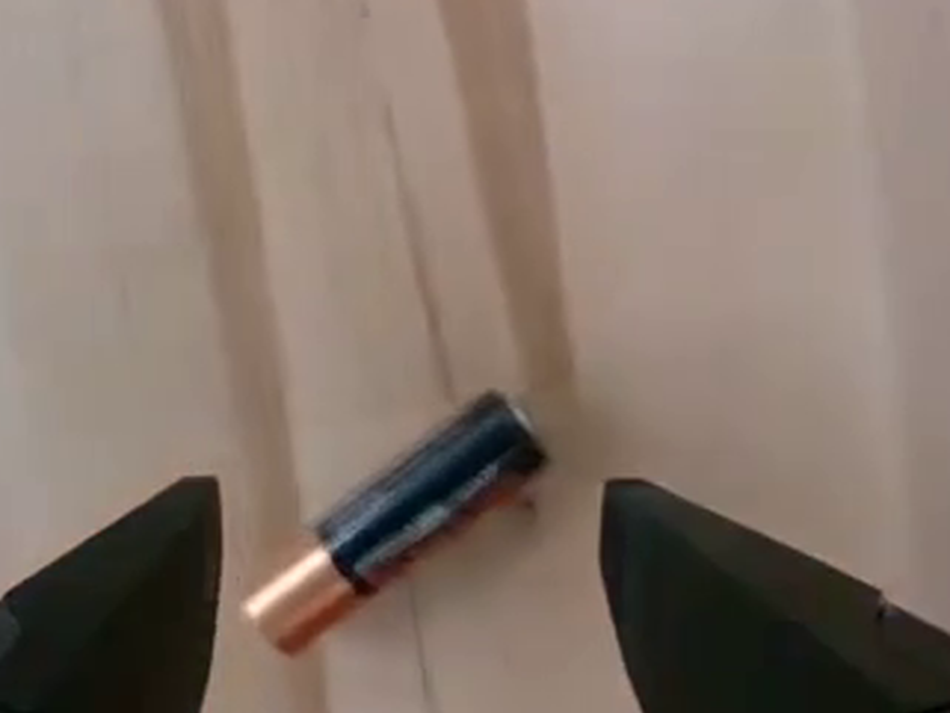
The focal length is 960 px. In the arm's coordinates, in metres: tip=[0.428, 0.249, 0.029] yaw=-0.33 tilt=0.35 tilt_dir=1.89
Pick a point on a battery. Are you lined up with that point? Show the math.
Battery: at (466, 468)
Spot straight below the gripper: (453, 479)
Offset right in the picture ≈ 0.003 m
Offset up in the picture ≈ 0.001 m
Picture right, in the arm's axes = (cos(yaw), sin(yaw)) = (cos(-0.33), sin(-0.33)) = (0.946, -0.324)
Picture up, in the arm's axes = (-sin(yaw), cos(yaw)) = (0.324, 0.946)
Move = offset right · picture right + offset up · picture up = 0.003 · (0.946, -0.324) + 0.001 · (0.324, 0.946) = (0.003, 0.000) m
Goal = tip + move = (0.428, 0.249) + (0.003, 0.000) = (0.431, 0.249) m
Length of the move = √(0.003² + 0.000²) = 0.003 m
Lined up (within 0.02 m)? 0.003 < 0.02, so yes
